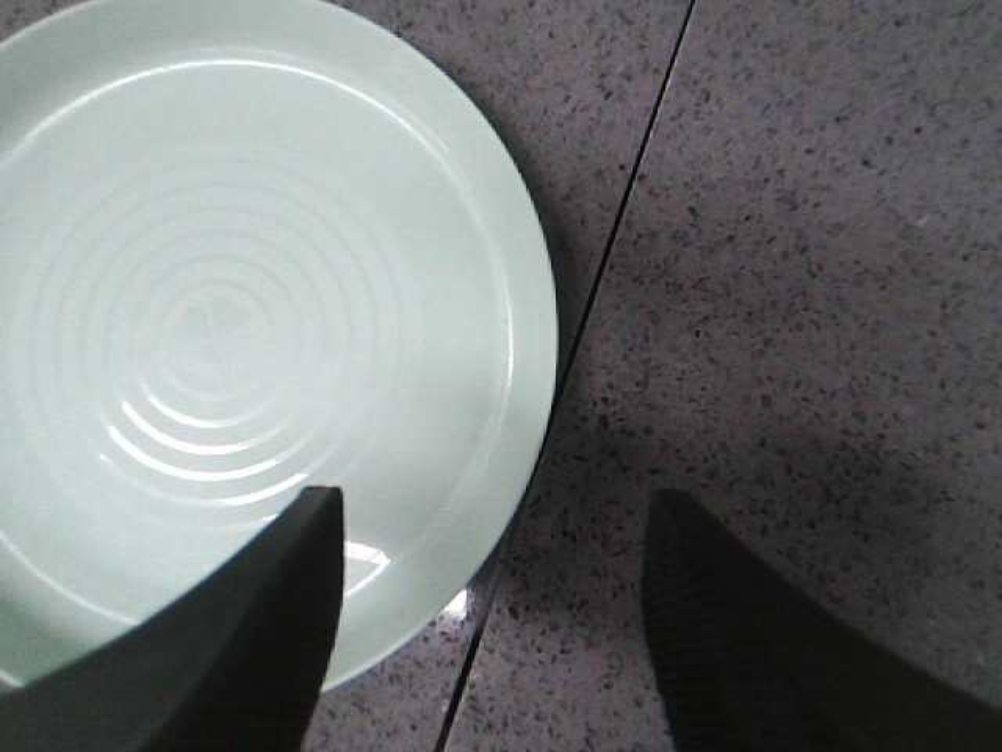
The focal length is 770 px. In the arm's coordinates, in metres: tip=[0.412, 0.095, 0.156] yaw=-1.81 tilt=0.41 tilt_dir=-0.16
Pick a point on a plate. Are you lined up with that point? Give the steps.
Plate: at (276, 281)
Going straight down, the gripper lands at: (502, 477)
Error right in the image ≈ -0.064 m
Error up in the image ≈ 0.050 m
Image right, in the arm's axes = (cos(yaw), sin(yaw)) = (cos(-1.81), sin(-1.81)) = (-0.237, -0.972)
Image up, in the arm's axes = (-sin(yaw), cos(yaw)) = (0.972, -0.237)
Move = error right × image right + error up × image up = -0.064 × (-0.237, -0.972) + 0.050 × (0.972, -0.237) = (0.064, 0.050) m
Target = tip + move = (0.412, 0.095) + (0.064, 0.050) = (0.476, 0.145) m
Distance to move = √(0.064² + 0.050²) = 0.081 m
Lined up (within 0.02 m)? 0.081 ≥ 0.02, so no
